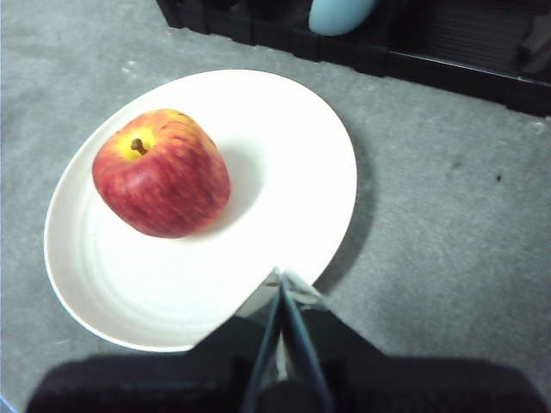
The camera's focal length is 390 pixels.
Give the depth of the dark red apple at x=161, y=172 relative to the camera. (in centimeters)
20.0cm

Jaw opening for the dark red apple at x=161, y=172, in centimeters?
6.8cm

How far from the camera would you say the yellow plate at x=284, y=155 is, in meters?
0.269m

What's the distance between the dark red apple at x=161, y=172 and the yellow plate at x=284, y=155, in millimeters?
95mm

